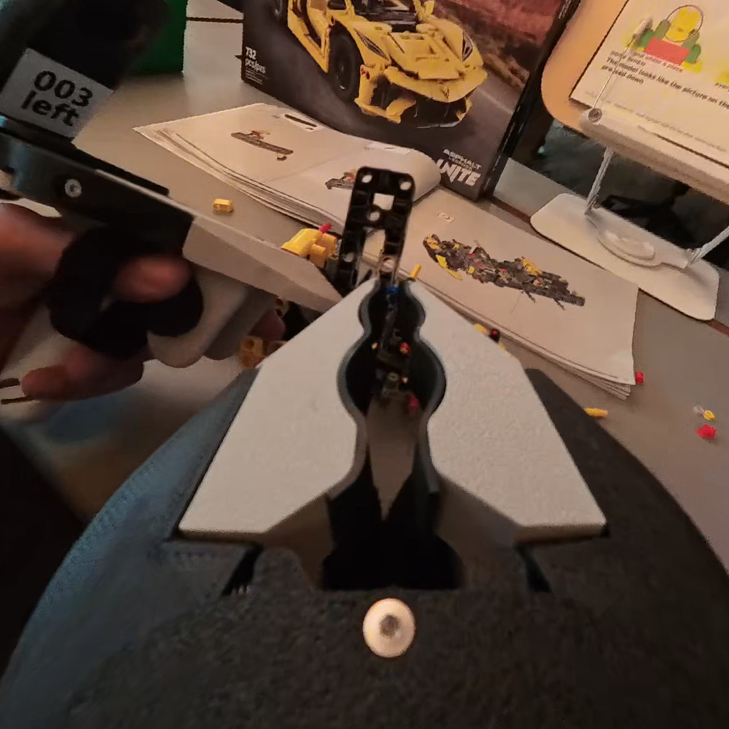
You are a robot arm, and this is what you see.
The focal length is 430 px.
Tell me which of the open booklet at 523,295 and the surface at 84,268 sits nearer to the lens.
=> surface at 84,268
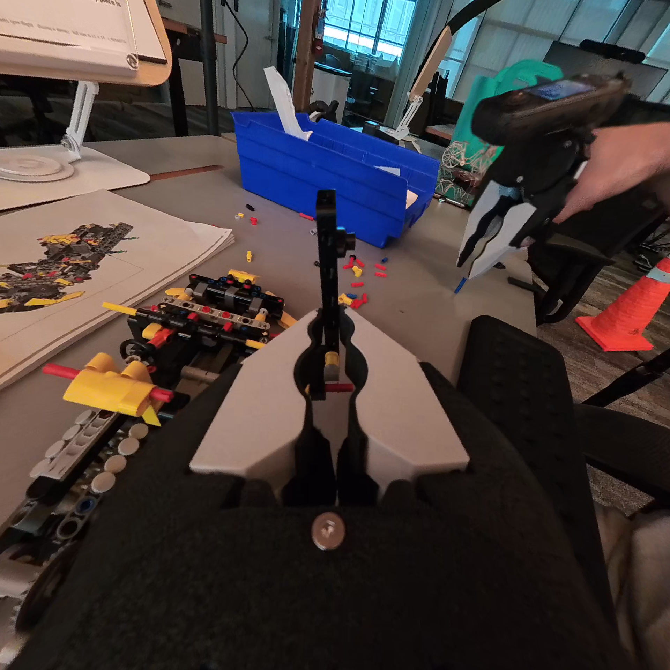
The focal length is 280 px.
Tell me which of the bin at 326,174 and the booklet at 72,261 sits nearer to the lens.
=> booklet
